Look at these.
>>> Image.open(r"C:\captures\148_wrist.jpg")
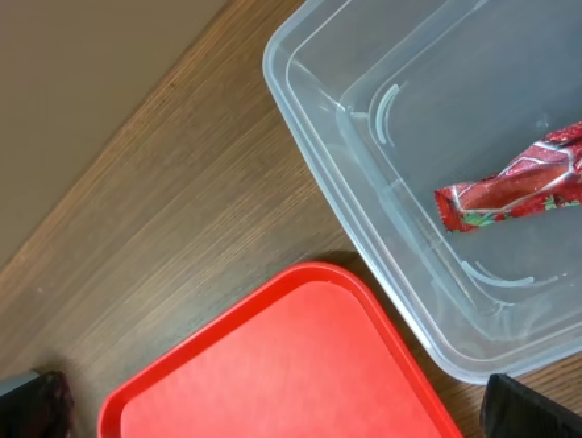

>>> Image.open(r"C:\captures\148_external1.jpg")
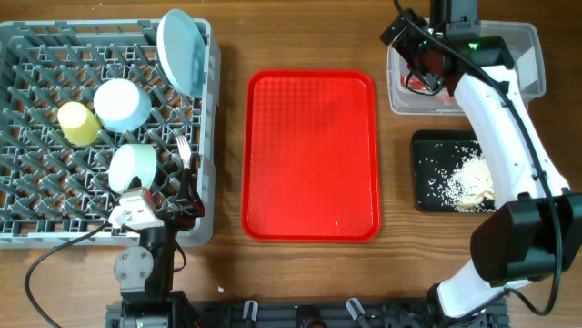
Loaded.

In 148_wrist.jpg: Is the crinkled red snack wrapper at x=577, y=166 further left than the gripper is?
Nope.
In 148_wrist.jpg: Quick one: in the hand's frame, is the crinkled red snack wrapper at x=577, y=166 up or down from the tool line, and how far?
0.013 m up.
